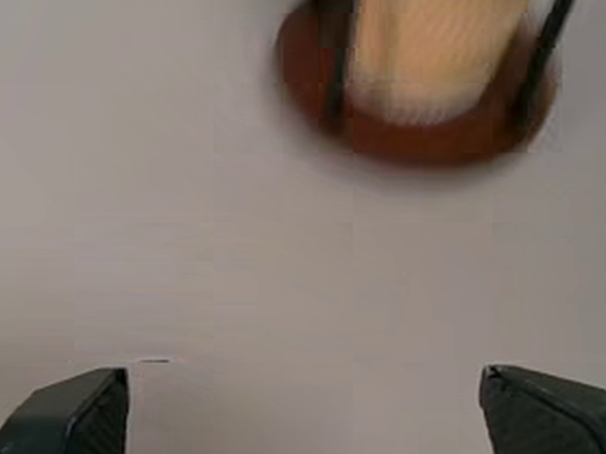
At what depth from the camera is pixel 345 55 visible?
29.3 cm

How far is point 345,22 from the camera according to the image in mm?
283

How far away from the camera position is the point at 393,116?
31.0 cm

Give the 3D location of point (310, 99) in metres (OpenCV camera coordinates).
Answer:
(0.002, -0.046, 0.321)

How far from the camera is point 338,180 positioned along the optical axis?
12.22 inches

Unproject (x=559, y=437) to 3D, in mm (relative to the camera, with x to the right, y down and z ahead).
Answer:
(24, 20, 81)

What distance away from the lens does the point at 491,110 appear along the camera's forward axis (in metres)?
0.314

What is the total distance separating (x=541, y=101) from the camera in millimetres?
320

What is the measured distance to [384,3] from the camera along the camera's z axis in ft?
0.875

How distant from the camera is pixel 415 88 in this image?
29.3cm

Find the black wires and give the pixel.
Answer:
[338, 49]
